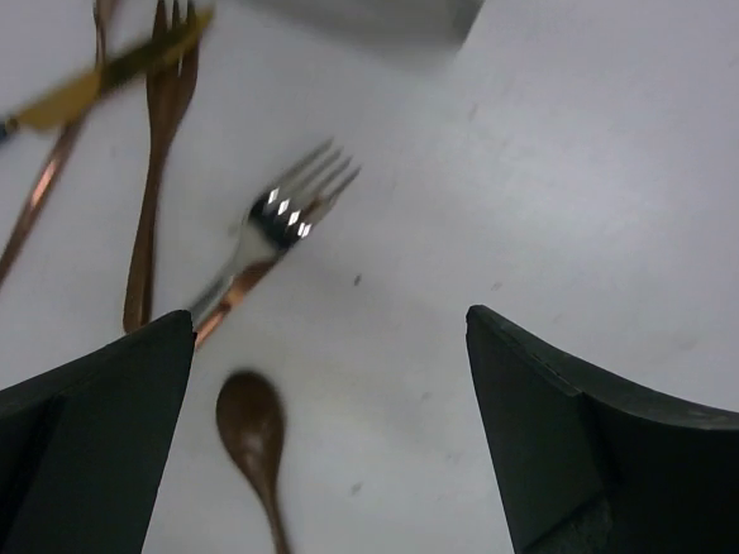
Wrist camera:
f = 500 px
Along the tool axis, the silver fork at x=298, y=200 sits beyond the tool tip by 9.1 centimetres.
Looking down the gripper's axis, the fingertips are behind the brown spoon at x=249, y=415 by 1.6 centimetres.
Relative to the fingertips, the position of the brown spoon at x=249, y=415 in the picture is lower.
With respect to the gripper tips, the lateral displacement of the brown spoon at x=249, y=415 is 4.2 centimetres to the left.
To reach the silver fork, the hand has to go left.
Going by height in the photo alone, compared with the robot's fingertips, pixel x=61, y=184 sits higher.
